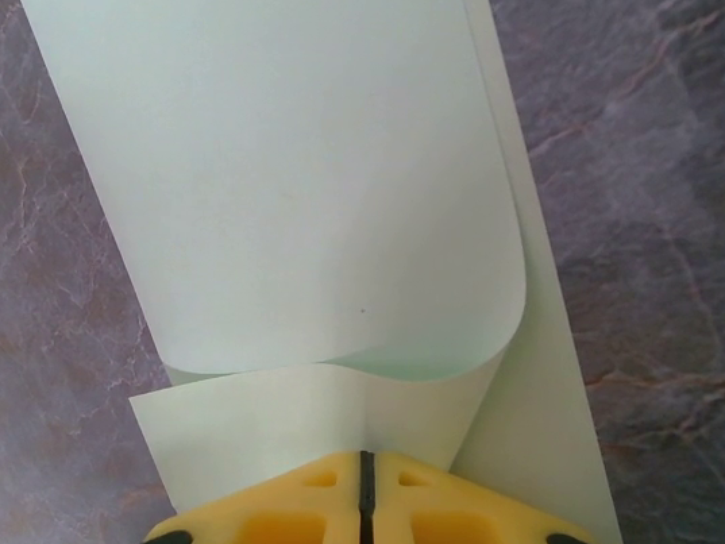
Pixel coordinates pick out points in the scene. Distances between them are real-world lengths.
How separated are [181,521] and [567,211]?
0.198ft

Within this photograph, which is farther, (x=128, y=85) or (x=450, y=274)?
(x=128, y=85)

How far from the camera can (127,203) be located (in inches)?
4.65

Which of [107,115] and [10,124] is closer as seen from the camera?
[107,115]

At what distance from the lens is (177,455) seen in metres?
0.140

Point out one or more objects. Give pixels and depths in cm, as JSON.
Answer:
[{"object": "sheet", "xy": [284, 159], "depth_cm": 8.6}]

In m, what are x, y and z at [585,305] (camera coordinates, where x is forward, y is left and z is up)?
(0.063, -0.027, -0.004)

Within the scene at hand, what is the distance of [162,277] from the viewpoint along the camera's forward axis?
0.118m

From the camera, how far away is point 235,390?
0.114 m

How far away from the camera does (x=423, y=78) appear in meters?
0.067

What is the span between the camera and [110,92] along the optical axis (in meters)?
0.110

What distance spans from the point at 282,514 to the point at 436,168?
0.050m

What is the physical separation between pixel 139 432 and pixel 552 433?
121 millimetres

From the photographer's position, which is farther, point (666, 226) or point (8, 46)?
point (8, 46)

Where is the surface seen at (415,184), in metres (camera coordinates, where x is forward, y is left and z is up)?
(0.072, -0.007, 0.012)

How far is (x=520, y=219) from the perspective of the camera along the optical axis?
65 millimetres

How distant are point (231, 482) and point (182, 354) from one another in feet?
0.110

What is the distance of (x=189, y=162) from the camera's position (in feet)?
0.332
